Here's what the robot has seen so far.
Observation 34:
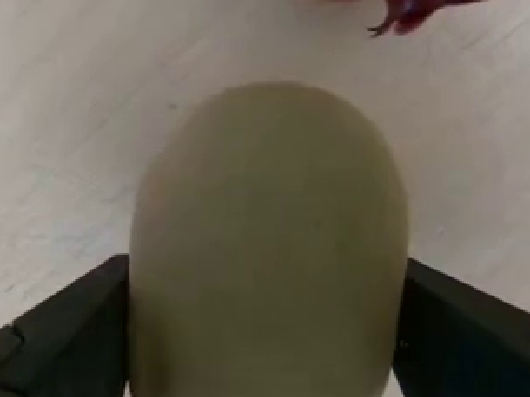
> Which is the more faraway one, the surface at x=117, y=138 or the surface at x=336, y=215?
the surface at x=117, y=138
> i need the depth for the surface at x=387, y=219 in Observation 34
3.5 in
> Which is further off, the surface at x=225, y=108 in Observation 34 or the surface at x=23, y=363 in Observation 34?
the surface at x=225, y=108 in Observation 34
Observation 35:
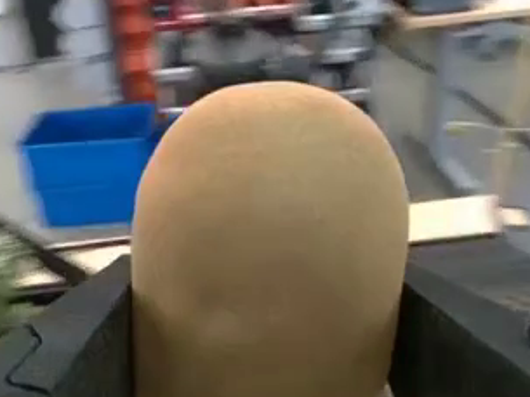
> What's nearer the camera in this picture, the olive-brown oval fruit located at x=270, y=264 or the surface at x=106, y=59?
the olive-brown oval fruit located at x=270, y=264
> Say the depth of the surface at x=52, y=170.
83.4 in
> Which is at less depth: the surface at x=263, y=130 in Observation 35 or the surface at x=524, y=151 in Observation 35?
the surface at x=263, y=130 in Observation 35
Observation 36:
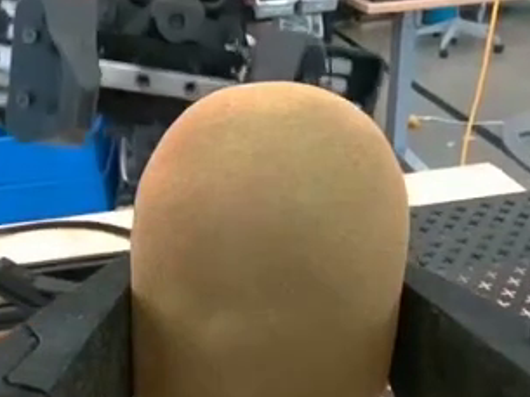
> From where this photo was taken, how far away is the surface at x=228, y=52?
9.5 in
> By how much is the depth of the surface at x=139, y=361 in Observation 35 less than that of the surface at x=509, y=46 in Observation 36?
143.9 in
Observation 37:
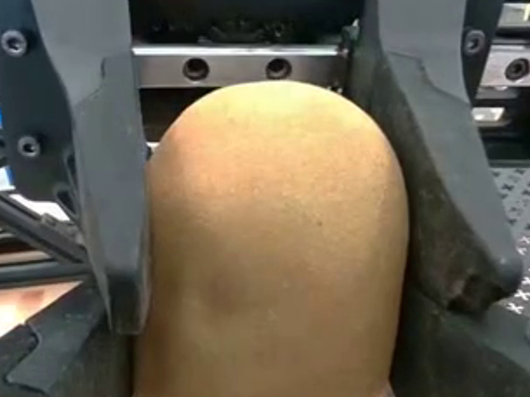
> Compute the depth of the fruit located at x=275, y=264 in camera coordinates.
3.3 in
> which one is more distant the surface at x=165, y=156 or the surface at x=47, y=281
the surface at x=47, y=281
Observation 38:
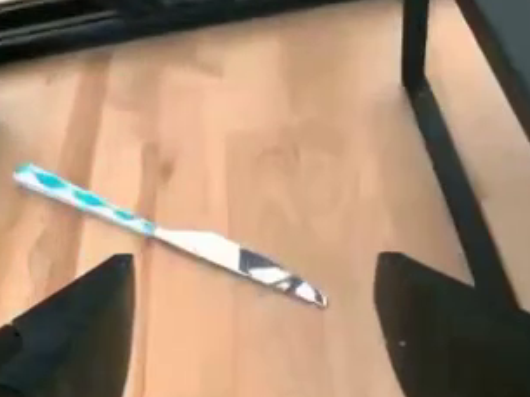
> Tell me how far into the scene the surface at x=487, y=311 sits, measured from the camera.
3.3 in
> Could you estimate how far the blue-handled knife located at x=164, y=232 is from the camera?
13.0 in
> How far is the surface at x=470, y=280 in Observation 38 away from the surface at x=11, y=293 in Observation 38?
10.0 in
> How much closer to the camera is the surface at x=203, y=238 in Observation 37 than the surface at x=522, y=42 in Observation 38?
4.6 in
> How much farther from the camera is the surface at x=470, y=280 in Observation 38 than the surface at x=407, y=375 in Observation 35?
8.0 in
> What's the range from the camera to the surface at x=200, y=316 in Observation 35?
3.3 in
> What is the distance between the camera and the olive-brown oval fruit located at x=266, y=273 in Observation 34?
3.3 in
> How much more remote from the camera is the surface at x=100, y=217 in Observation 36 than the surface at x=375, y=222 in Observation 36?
21.8 in
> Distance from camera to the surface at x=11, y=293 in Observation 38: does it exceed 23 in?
no
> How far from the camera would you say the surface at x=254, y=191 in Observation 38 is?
13.6 in
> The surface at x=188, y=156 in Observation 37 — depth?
3.3 in
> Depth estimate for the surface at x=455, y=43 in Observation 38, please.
16.0 in
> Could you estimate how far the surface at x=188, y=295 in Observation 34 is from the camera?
3.3 in
